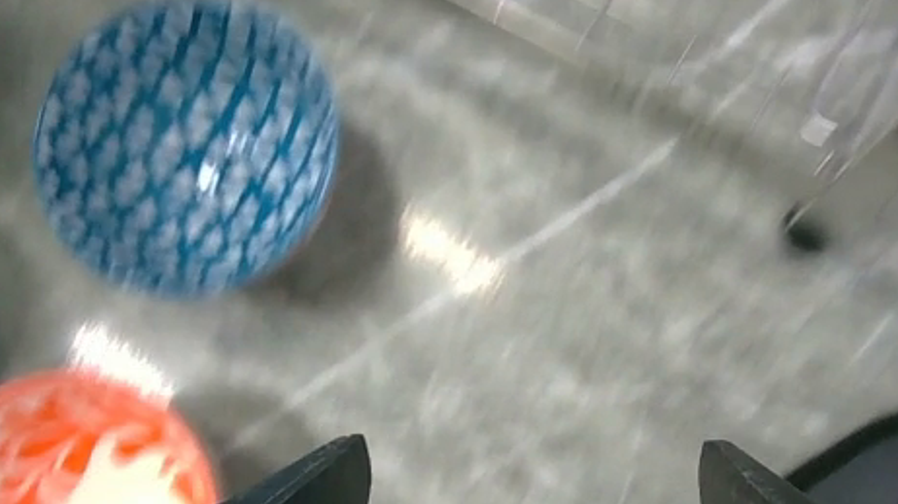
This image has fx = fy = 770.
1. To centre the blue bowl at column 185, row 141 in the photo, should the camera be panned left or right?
left
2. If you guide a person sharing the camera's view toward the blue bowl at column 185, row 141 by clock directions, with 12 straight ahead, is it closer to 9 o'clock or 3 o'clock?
9 o'clock
